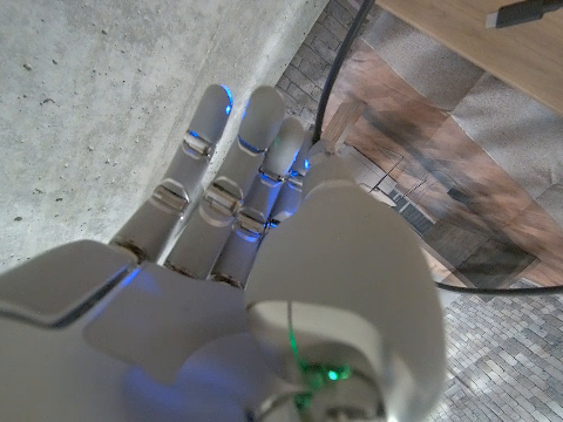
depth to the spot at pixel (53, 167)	36.3 cm
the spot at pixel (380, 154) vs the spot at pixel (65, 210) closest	The spot at pixel (65, 210)
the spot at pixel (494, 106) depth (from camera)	50.1 cm
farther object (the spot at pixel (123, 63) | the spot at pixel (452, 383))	The spot at pixel (452, 383)
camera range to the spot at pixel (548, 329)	53.4 cm
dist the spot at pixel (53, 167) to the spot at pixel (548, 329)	91.6 cm
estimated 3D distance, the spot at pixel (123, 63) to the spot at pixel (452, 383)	86.5 cm
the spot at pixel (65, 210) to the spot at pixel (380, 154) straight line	60.5 cm
